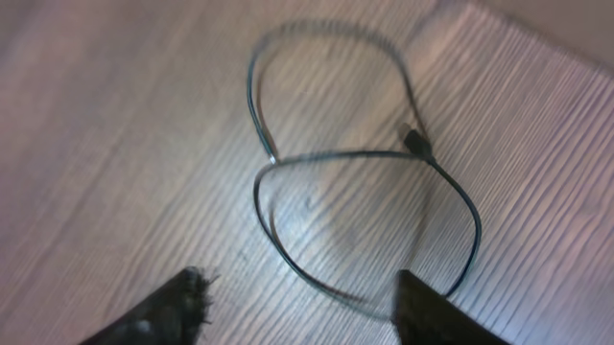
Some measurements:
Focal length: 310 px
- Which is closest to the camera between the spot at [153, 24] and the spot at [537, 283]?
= spot at [537, 283]
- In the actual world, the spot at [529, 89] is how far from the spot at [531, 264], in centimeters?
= 16.5
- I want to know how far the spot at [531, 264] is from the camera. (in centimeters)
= 28.6
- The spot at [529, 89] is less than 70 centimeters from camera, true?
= yes
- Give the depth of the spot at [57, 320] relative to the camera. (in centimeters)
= 32.3
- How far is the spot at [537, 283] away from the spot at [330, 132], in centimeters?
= 23.8
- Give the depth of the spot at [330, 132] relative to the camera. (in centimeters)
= 30.9
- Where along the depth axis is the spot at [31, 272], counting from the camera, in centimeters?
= 32.8
